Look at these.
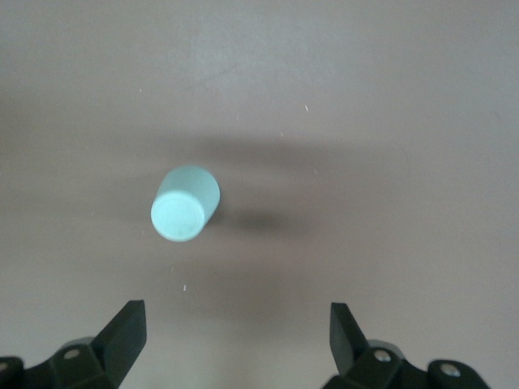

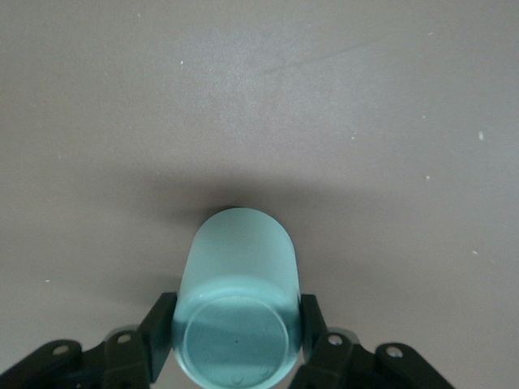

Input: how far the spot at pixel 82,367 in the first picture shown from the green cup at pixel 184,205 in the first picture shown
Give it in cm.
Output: 22.5 centimeters
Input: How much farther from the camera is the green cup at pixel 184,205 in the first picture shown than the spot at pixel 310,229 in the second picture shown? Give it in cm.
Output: 10.9 centimeters
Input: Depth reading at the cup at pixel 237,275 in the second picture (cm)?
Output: 12.9 centimeters
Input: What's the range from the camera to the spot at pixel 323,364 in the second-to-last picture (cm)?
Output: 49.1 centimeters
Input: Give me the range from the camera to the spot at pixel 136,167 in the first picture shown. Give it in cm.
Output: 39.3 centimeters
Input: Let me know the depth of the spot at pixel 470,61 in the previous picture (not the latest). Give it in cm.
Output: 35.8 centimeters
